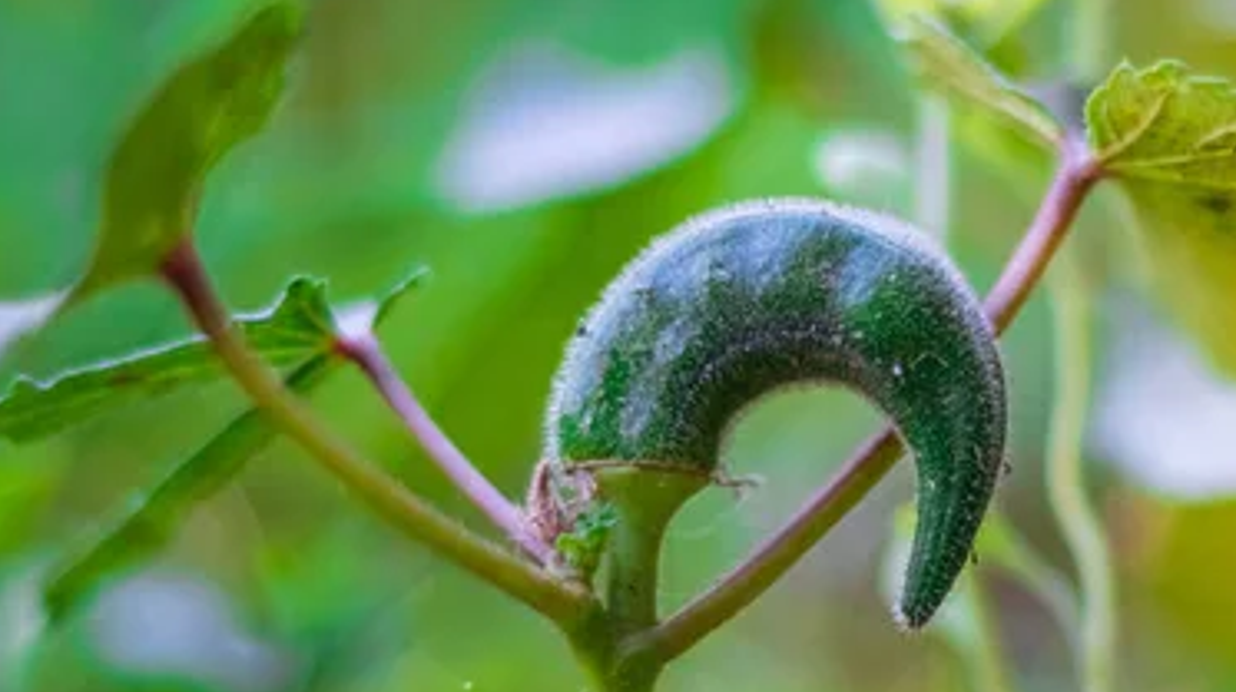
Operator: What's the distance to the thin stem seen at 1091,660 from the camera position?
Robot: From where the picture was taken, the thin stem seen at 1091,660 is about 13.2 inches away.
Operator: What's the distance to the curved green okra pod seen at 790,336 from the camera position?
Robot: From where the picture was taken, the curved green okra pod seen at 790,336 is about 10.4 inches away.
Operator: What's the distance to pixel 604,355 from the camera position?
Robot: From where the picture was taken, pixel 604,355 is about 10.5 inches away.
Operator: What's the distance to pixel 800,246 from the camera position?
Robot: From where the picture was taken, pixel 800,246 is about 10.4 inches away.
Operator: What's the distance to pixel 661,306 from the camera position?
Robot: From where the picture was taken, pixel 661,306 is about 10.5 inches away.
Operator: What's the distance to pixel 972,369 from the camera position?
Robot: From where the picture was taken, pixel 972,369 is about 10.3 inches away.
